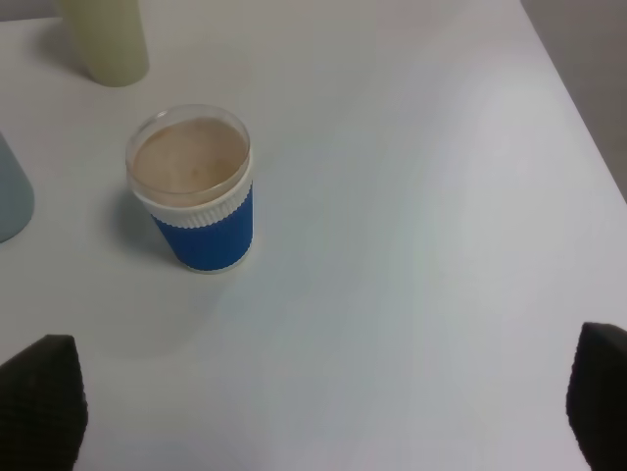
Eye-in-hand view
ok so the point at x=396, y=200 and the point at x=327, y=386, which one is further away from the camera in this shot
The point at x=396, y=200.
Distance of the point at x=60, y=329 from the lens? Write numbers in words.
Thirty-eight centimetres.
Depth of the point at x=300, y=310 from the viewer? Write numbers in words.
Thirty-eight centimetres.
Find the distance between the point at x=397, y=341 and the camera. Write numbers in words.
Thirty-seven centimetres.
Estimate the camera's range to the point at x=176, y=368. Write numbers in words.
Thirty-six centimetres.
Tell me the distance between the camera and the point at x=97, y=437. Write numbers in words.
Thirty-three centimetres.
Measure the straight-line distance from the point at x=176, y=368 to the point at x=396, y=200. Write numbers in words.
Twenty centimetres.
